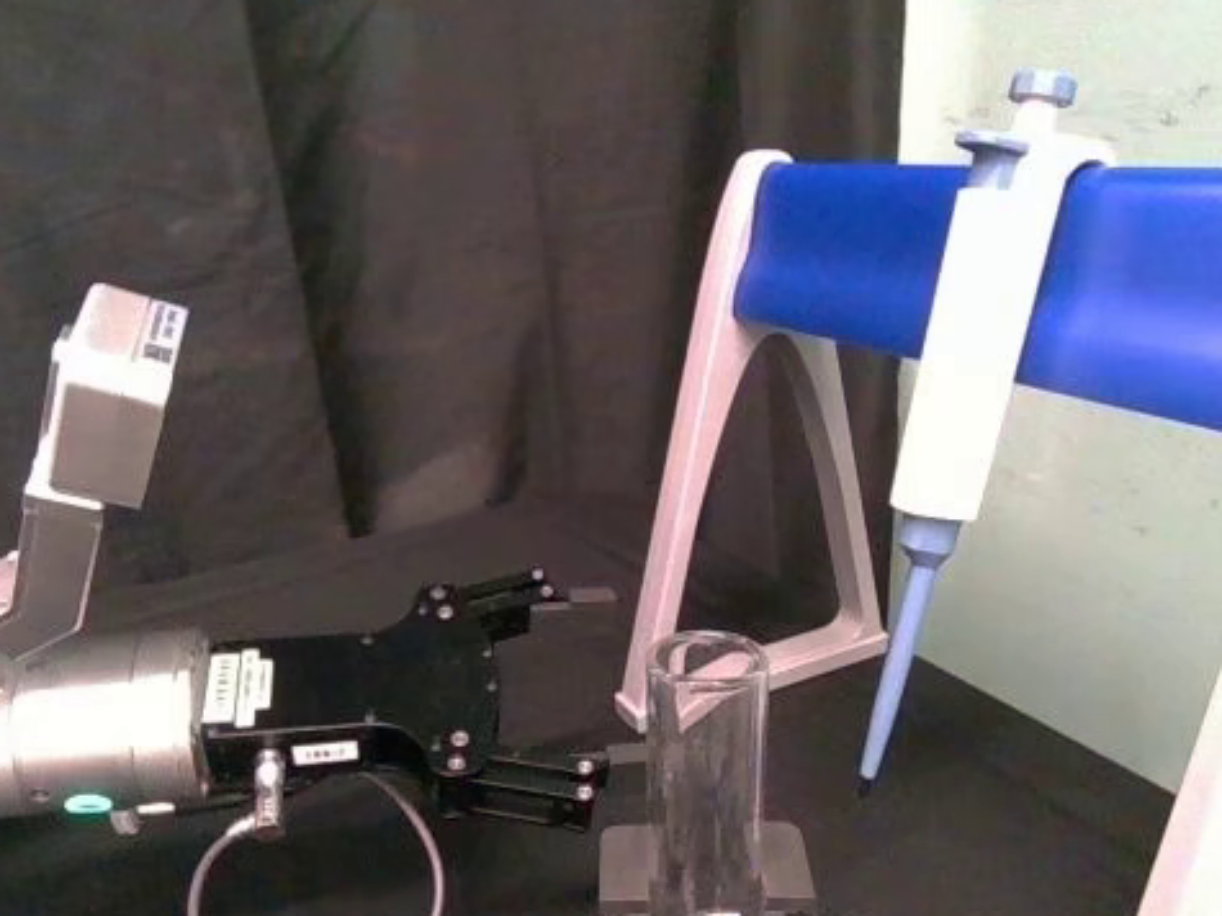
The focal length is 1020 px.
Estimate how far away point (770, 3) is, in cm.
74.3
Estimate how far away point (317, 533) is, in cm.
75.9
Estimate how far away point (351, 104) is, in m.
0.677
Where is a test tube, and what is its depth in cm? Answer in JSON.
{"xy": [713, 863], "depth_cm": 14.2}
